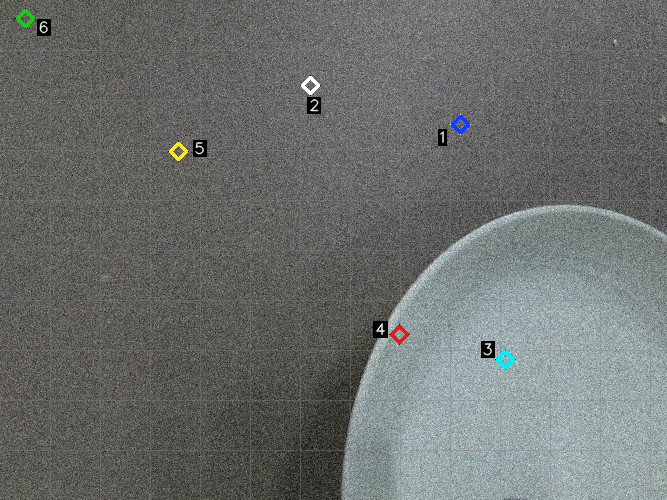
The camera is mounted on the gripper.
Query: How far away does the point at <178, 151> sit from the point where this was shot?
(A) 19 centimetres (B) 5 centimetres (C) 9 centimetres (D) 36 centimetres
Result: (A) 19 centimetres
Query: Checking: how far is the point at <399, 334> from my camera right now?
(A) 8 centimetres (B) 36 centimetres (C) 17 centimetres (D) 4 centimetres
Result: (C) 17 centimetres
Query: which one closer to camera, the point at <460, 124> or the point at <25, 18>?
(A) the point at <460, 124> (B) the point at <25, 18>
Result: (B) the point at <25, 18>
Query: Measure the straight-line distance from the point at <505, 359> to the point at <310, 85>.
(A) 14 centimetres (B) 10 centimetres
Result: (A) 14 centimetres
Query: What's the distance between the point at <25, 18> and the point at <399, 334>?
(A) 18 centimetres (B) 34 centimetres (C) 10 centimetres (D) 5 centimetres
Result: (A) 18 centimetres
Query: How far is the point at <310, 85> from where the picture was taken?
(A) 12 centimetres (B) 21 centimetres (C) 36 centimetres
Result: (B) 21 centimetres
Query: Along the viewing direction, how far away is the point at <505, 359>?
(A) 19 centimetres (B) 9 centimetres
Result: (A) 19 centimetres
